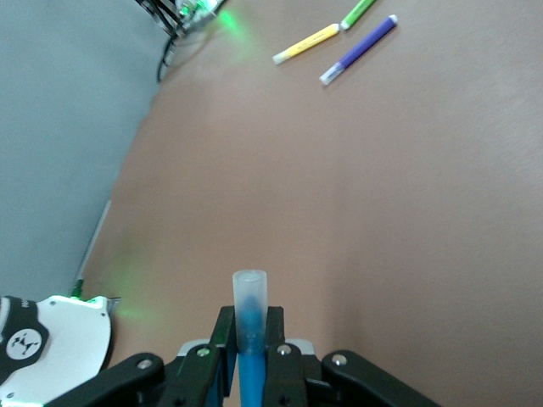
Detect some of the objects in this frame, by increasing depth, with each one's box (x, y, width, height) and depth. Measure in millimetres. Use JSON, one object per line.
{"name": "purple marker", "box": [320, 14, 77, 72], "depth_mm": 465}
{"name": "yellow marker", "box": [272, 24, 67, 40], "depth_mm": 547}

